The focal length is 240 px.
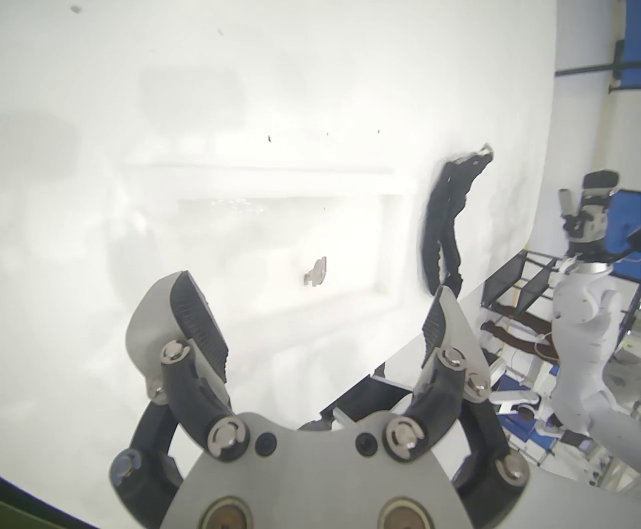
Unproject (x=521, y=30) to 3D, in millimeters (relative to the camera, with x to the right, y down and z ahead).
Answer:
(333, -398, 334)

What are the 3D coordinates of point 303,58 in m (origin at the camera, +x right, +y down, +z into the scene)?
(-0.011, -0.184, 0.195)

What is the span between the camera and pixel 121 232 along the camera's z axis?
0.535ft

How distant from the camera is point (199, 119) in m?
0.172

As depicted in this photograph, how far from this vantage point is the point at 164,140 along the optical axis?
165mm

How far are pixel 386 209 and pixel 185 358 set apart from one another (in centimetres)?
25.7

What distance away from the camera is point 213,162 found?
0.185 meters

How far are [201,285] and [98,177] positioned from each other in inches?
4.01

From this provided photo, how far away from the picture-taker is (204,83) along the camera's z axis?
16.6cm

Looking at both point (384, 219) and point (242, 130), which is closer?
point (242, 130)

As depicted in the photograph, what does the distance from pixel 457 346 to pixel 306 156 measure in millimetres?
205

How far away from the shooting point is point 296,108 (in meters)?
0.206

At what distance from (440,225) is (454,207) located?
31mm

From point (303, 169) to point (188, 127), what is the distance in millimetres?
101

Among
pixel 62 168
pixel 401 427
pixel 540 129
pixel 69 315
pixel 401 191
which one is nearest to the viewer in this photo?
pixel 401 427

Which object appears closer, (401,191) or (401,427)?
(401,427)

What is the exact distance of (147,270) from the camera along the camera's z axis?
0.586 feet

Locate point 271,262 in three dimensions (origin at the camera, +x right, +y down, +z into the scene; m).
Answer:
(-0.042, -0.011, 0.229)

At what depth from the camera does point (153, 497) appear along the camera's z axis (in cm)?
5.7

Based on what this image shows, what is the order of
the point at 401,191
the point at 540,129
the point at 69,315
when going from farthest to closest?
the point at 540,129 → the point at 401,191 → the point at 69,315

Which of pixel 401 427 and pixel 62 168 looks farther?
pixel 62 168

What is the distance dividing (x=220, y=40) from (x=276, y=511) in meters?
0.254

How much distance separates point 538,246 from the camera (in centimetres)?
287.2
